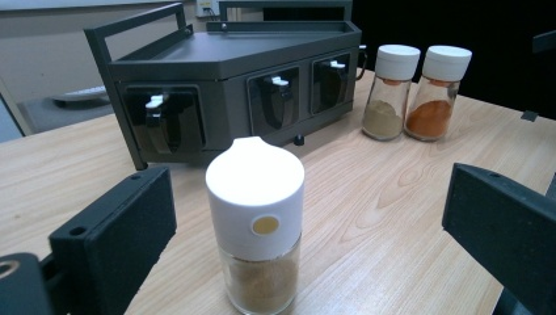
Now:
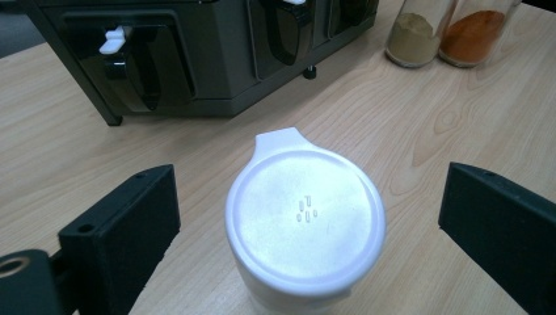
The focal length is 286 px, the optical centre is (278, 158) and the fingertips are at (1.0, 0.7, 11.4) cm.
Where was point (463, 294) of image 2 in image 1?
[413, 306]
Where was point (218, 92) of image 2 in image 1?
[222, 144]
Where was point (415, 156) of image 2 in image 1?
[379, 201]
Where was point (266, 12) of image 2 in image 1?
[262, 91]
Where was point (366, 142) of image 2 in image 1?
[339, 190]
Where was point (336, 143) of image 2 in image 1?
[314, 190]
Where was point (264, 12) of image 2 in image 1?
[259, 90]
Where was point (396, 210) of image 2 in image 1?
[360, 239]
